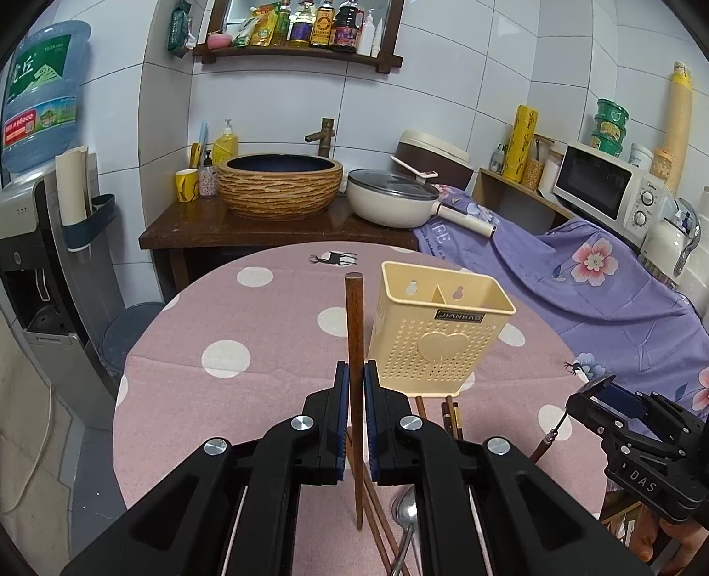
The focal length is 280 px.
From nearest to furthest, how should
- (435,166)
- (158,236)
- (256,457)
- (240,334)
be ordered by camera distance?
1. (256,457)
2. (240,334)
3. (158,236)
4. (435,166)

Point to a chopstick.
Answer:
[354, 355]

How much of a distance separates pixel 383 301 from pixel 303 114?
952 mm

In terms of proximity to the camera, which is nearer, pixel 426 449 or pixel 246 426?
pixel 426 449

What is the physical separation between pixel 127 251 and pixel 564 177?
1.541 m

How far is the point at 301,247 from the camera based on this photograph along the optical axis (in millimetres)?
635

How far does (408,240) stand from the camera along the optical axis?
77.3 cm

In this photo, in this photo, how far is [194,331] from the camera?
1.228ft

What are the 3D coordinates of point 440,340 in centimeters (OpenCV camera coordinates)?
(8.9, 5.4, 27.9)

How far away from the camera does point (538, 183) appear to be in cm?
95.4

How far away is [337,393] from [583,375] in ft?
1.814

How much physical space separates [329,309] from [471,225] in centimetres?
51.3

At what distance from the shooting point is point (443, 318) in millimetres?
261

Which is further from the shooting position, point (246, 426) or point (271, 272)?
point (271, 272)

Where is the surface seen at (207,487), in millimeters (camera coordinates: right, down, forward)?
(-34, 46, 46)

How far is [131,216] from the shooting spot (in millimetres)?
605

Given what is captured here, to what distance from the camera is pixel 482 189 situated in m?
1.219

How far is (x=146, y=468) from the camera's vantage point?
0.632 ft
